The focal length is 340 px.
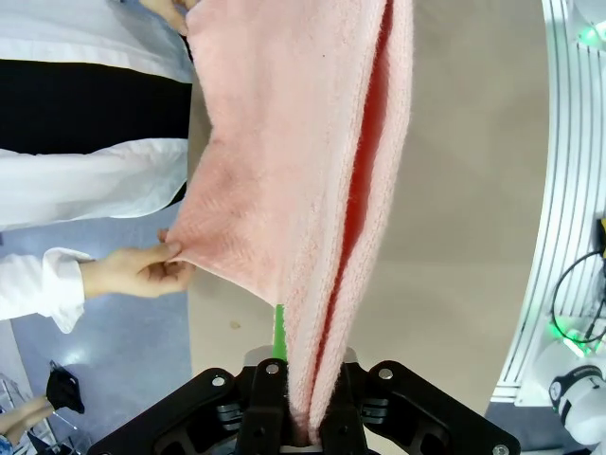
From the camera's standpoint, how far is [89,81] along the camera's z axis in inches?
13.68

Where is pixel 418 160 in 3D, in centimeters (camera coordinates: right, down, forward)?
(17.3, -10.7, 48.2)

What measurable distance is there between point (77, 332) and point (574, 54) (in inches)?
112.69

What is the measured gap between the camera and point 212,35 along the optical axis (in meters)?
0.428

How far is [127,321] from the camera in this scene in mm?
1845

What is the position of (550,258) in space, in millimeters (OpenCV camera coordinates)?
(512, 52, 576)

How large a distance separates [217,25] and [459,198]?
436 mm

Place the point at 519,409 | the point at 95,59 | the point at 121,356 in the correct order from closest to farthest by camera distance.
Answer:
the point at 95,59 → the point at 519,409 → the point at 121,356

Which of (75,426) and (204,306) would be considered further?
(75,426)

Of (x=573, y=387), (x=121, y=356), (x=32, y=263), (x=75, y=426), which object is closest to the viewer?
(x=32, y=263)

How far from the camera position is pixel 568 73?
0.490 meters

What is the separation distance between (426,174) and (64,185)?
0.496m

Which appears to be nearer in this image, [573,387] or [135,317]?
[573,387]

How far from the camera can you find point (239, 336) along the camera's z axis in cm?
61.2

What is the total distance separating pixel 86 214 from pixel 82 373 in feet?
7.932

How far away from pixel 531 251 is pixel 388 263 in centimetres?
23.9

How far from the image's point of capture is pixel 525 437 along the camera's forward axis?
1537 millimetres

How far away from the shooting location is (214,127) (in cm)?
49.3

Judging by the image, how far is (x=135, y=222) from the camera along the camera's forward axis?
1686 mm

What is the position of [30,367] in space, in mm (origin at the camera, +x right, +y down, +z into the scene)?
(-2583, 1280, 2356)

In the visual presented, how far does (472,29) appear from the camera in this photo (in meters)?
0.419

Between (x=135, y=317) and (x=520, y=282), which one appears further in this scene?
(x=135, y=317)

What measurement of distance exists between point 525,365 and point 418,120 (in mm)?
598
